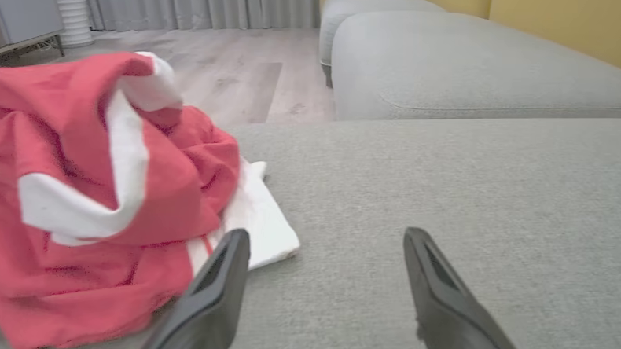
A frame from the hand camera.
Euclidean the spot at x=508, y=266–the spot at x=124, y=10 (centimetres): 406
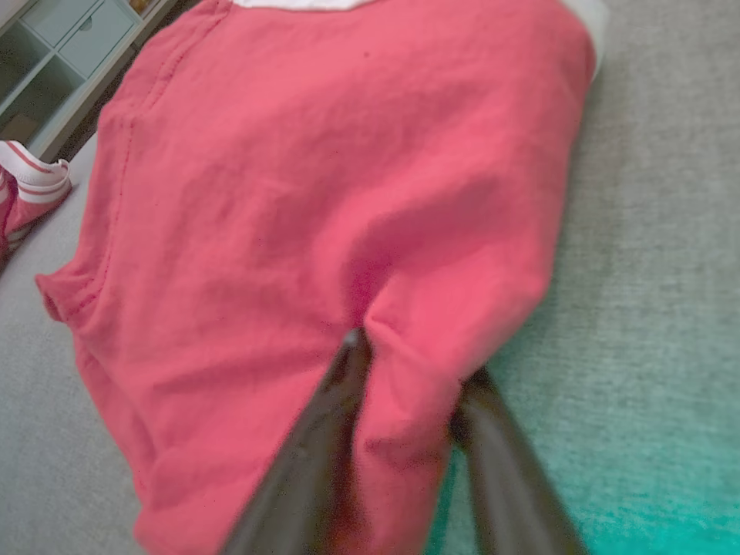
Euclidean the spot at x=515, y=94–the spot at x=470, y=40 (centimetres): 2
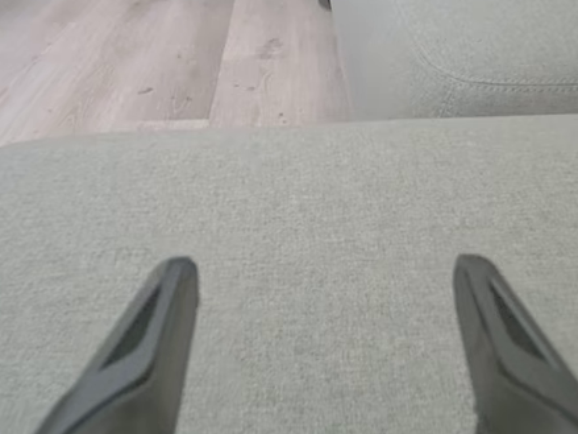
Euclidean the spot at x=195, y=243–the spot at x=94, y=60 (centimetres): 136
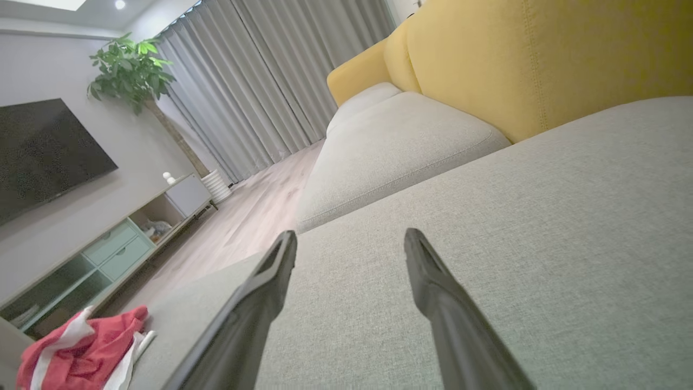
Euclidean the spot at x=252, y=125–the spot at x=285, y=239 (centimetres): 406
